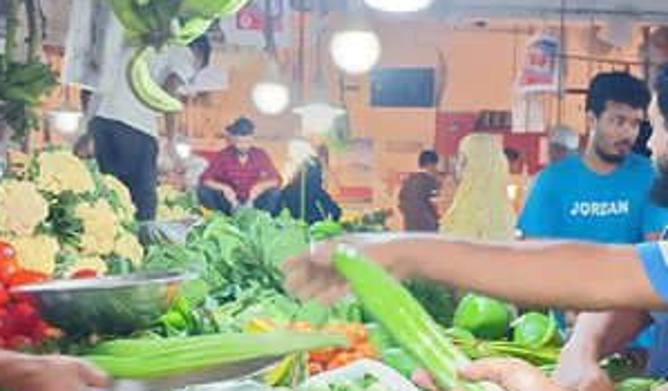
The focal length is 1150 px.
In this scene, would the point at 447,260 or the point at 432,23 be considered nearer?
the point at 447,260

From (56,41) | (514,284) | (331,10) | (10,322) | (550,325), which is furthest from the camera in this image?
(331,10)

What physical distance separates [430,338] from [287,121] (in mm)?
17676

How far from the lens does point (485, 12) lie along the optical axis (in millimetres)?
15226

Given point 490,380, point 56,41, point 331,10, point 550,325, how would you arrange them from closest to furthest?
point 490,380 → point 550,325 → point 56,41 → point 331,10

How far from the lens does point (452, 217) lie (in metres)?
9.19

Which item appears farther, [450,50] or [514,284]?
[450,50]

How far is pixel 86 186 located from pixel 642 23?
40.9ft

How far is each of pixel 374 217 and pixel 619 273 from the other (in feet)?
21.7

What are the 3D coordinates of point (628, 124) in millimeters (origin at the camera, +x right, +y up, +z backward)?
(1459, 353, -5633)

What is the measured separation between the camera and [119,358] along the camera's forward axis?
2.68 m

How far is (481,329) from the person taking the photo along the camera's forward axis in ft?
14.2

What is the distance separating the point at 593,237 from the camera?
565cm

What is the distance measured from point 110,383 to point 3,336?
1.00 m

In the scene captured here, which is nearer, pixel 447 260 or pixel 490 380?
pixel 490 380

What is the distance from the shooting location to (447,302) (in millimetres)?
5113

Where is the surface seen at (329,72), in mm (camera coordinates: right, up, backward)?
(-59, 1954, -18538)

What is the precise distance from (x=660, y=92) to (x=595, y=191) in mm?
1738

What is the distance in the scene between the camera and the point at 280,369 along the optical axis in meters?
2.69

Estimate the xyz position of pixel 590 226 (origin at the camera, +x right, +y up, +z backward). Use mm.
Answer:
(1289, -157, -5700)

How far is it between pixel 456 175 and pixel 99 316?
1268 cm

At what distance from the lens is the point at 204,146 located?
19916 millimetres

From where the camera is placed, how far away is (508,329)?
449 centimetres
